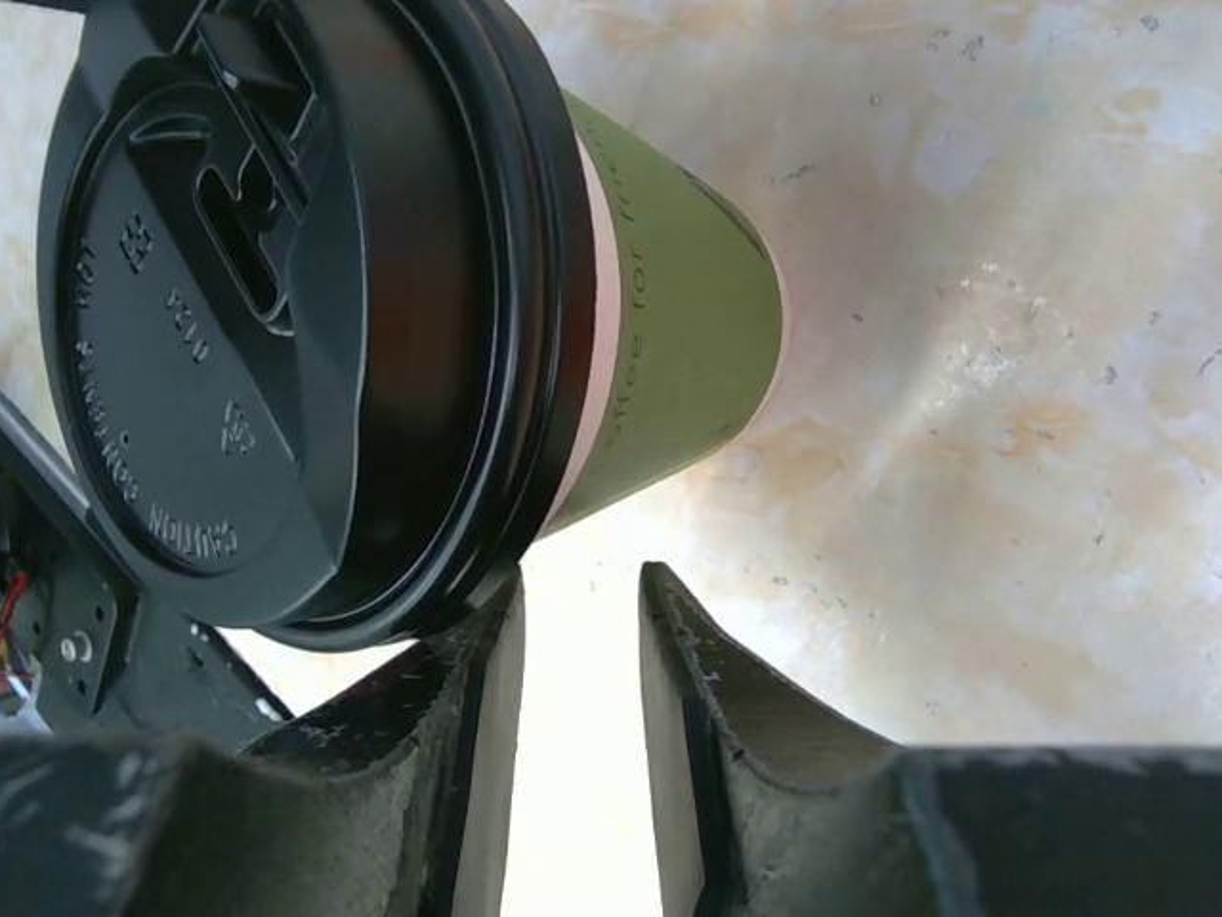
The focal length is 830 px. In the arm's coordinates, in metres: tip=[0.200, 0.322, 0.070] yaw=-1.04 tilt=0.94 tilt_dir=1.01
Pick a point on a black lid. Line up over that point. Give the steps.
Black lid: pixel (319, 230)
Spot straight below the gripper: (582, 577)
Offset right in the image ≈ 0.018 m (measured parallel to the ground, though from here the point appears left of the landing spot)
Offset up in the image ≈ 0.048 m
Image right, in the arm's axes = (cos(yaw), sin(yaw)) = (cos(-1.04), sin(-1.04)) = (0.506, -0.862)
Image up, in the arm's axes = (-sin(yaw), cos(yaw)) = (0.862, 0.506)
Move = offset right · image right + offset up · image up = 0.018 · (0.506, -0.862) + 0.048 · (0.862, 0.506) = (0.050, 0.009) m
New position = tip + move = (0.200, 0.322) + (0.050, 0.009) = (0.250, 0.331) m
Distance to move = √(0.050² + 0.009²) = 0.051 m
Lined up already (within 0.02 m)? 0.051 ≥ 0.02, so no
